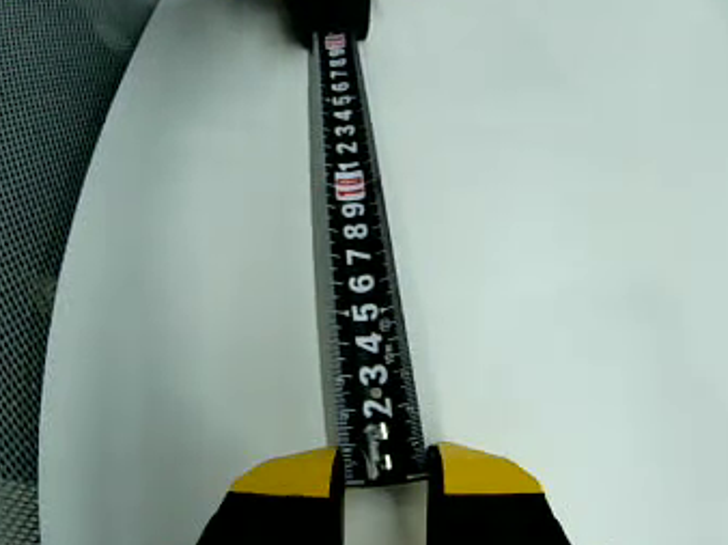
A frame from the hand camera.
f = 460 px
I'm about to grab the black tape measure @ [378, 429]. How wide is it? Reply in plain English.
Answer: Looks like 1.0 inches.
